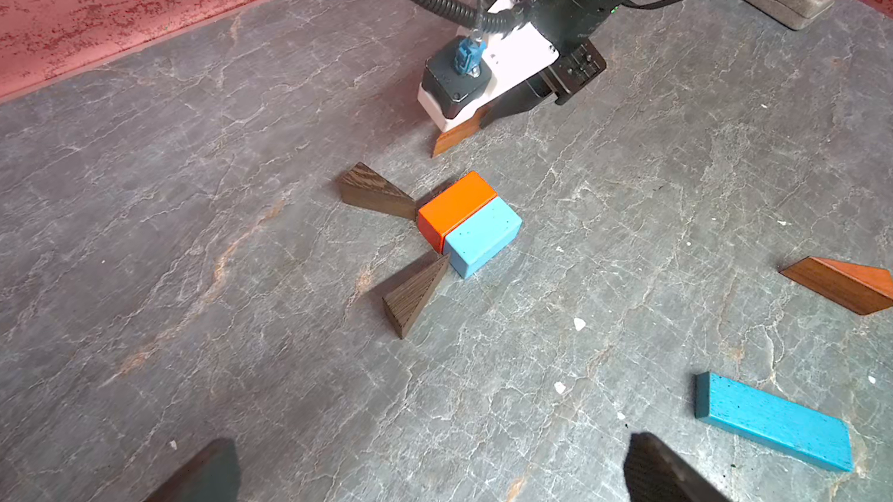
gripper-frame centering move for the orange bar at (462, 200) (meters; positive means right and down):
[0.02, 0.03]
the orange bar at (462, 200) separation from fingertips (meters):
0.23
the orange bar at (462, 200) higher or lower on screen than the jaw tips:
higher
